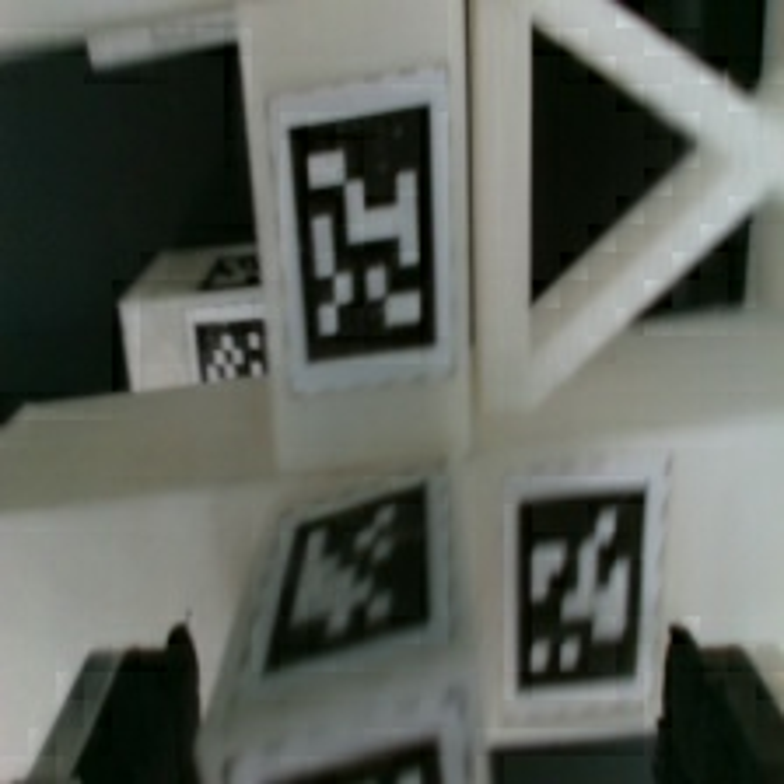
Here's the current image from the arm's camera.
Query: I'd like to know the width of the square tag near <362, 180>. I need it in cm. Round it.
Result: I'd estimate 2 centimeters.
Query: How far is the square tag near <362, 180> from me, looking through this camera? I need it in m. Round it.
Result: Roughly 0.08 meters from the viewpoint.
